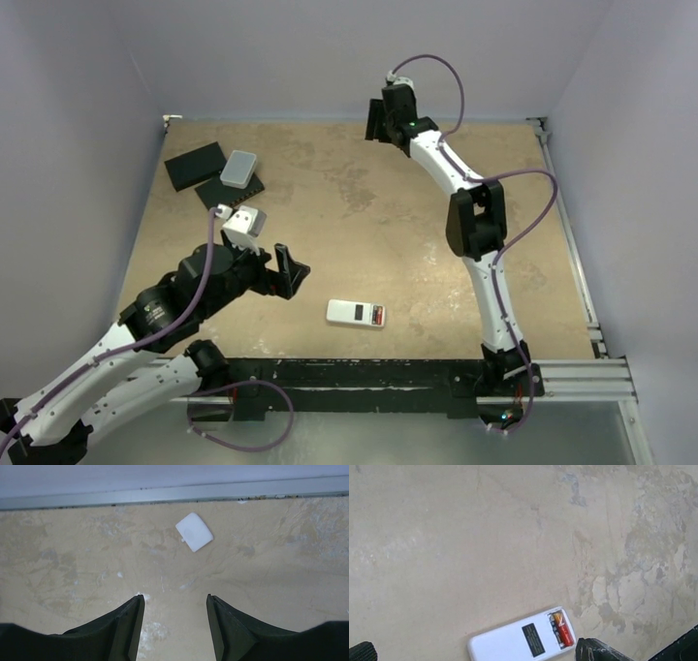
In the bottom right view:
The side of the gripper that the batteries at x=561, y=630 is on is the right.
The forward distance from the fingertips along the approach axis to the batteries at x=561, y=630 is 6.2 inches.
